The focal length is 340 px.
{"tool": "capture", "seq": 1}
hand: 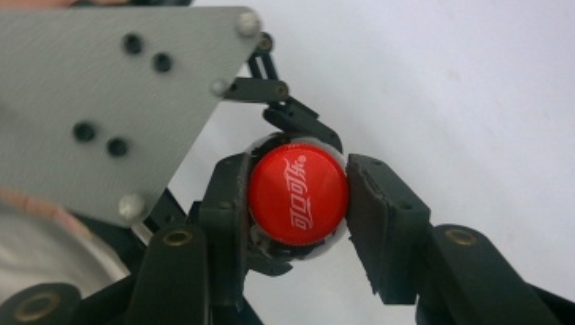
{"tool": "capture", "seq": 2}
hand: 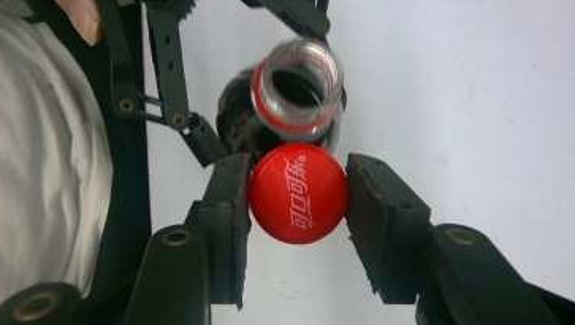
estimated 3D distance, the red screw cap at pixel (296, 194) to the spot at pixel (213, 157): 7.4 cm
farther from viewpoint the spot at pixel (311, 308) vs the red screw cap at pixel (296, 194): The spot at pixel (311, 308)
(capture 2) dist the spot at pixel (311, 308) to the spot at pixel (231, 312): 7.1 cm
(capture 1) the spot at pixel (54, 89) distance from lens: 8.9 cm
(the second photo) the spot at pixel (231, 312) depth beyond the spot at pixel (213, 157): 14.1 cm
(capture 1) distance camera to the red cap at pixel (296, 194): 10.1 cm
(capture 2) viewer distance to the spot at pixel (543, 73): 35.8 cm
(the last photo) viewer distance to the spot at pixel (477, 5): 35.8 cm
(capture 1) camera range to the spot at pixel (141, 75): 9.6 cm
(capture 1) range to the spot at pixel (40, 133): 8.9 cm
